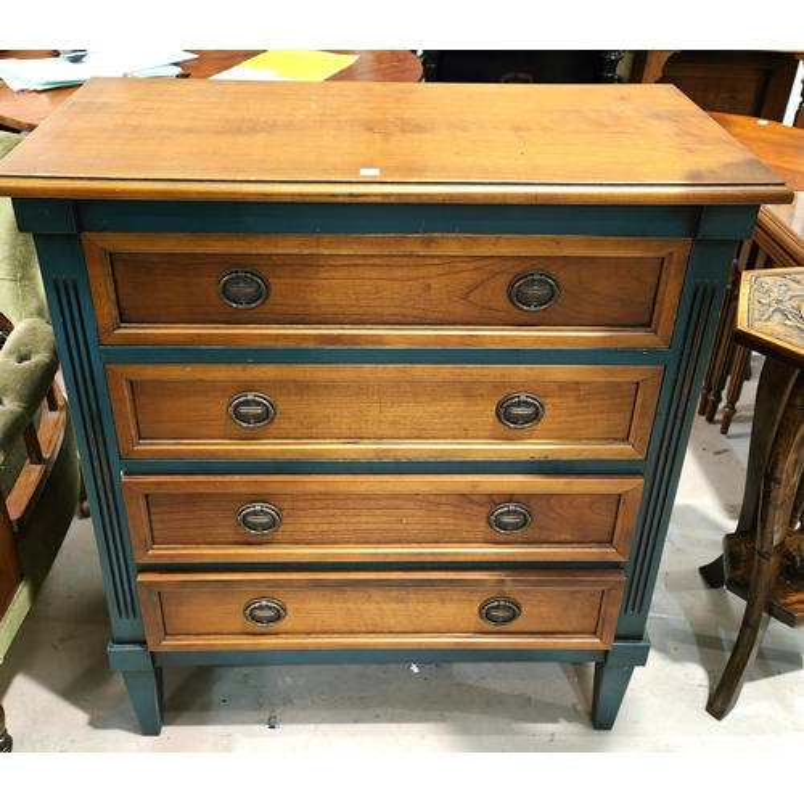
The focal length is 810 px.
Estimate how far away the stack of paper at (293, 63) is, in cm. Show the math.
Edges: (211, 77), (358, 57)
Real size ≈ 39.8 cm
Size in pixels = √((358 - 211)² + (77 - 57)²) = 148 px
Distance = focal length · real size / size in pixels = 810 · 39.8 / 148 = 217.8 cm
